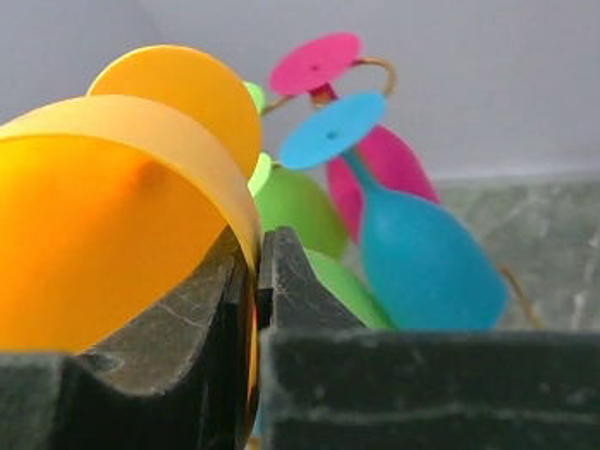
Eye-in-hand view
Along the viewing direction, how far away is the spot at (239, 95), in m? 0.272
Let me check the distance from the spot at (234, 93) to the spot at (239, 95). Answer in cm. 0.2
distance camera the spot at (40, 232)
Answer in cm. 17.6
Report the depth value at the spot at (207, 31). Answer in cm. 89.5
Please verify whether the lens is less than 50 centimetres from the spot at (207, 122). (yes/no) Yes
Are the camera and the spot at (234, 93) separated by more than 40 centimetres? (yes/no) No
